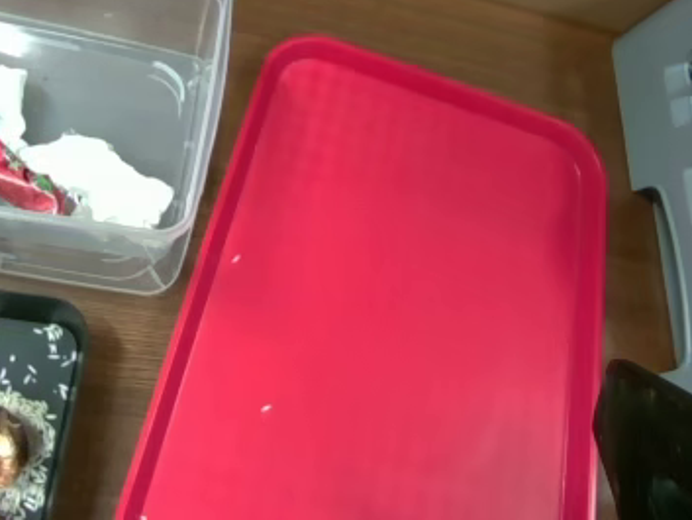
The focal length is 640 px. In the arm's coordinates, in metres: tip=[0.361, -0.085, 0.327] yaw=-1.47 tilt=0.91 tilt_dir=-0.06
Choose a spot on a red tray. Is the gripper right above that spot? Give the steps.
Red tray: pixel (377, 389)
Going straight down, the gripper lands at: (176, 447)
Offset right in the image: about 0.132 m
Offset up in the image: about 0.038 m
Image right, in the arm's axes = (cos(yaw), sin(yaw)) = (cos(-1.47), sin(-1.47)) = (0.101, -0.995)
Image up, in the arm's axes = (-sin(yaw), cos(yaw)) = (0.995, 0.101)
Move = offset right * image right + offset up * image up = 0.132 * (0.101, -0.995) + 0.038 * (0.995, 0.101) = (0.051, -0.128) m
Target = tip + move = (0.361, -0.085) + (0.051, -0.128) = (0.412, -0.213) m
Length of the move = sqrt(0.051^2 + (-0.128)^2) = 0.138 m
Lined up (within 0.02 m)? 0.138 >= 0.02, so no
